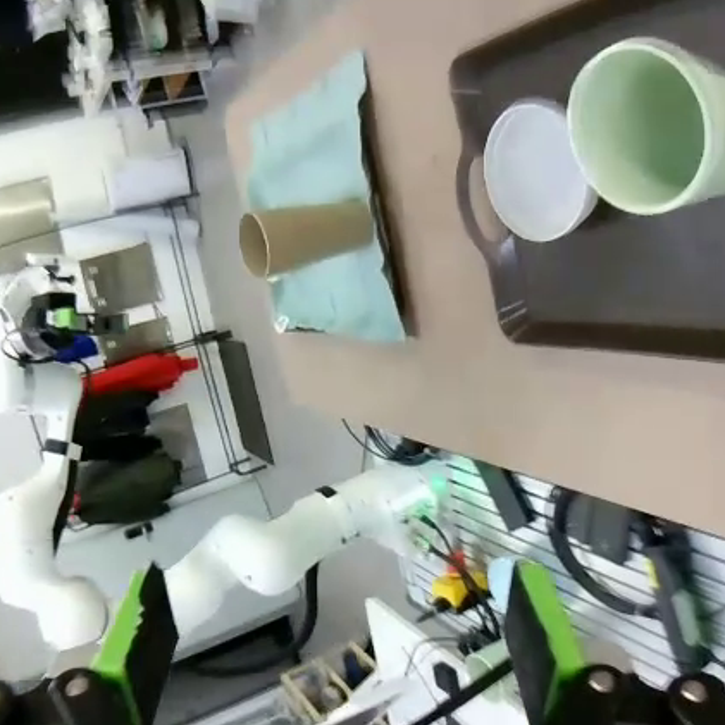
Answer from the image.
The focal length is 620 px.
Q: Is a leftward sweep from the image centre the one that risks meeting the pale green cup seen at (672, 133)?
A: yes B: no
A: B
Q: Quick one: tapping the pale green cup seen at (672, 133) to move it farther from the brown cup seen at (285, 240). right or left side, as seen in the image?
A: left B: right
A: A
